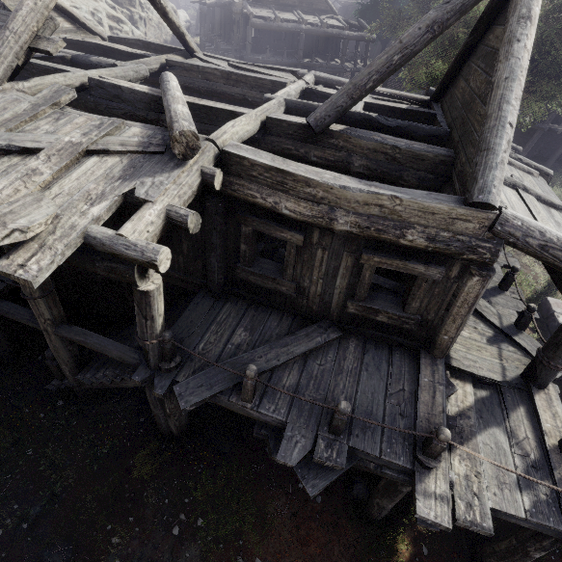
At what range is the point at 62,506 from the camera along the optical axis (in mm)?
5838

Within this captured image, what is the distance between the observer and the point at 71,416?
7026 millimetres

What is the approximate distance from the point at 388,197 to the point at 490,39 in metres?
5.24

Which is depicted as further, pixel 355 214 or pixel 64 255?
pixel 355 214

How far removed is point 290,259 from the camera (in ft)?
19.7

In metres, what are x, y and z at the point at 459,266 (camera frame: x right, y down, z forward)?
(2.90, -0.23, 5.15)

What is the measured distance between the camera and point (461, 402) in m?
5.92

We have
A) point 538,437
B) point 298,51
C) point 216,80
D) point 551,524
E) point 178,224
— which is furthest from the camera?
point 298,51

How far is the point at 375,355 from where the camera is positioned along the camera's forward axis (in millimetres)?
6283

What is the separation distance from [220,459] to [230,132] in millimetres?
6975

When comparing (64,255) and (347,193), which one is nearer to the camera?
(64,255)

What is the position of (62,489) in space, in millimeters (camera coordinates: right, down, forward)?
(-4466, 4251, 6009)

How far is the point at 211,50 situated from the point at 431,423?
103 feet

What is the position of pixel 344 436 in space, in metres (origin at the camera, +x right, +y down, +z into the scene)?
(1.04, 2.55, 5.02)

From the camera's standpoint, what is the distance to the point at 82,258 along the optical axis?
425 centimetres

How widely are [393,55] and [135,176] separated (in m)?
5.43

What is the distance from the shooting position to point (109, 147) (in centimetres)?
479

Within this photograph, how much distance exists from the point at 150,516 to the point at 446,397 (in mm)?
6276

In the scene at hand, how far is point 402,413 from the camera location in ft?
17.9

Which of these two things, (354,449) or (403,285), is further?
(403,285)

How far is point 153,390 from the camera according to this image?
5115mm

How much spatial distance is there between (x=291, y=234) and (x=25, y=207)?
151 inches

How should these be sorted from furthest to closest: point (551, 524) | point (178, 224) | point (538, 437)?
point (538, 437) → point (551, 524) → point (178, 224)
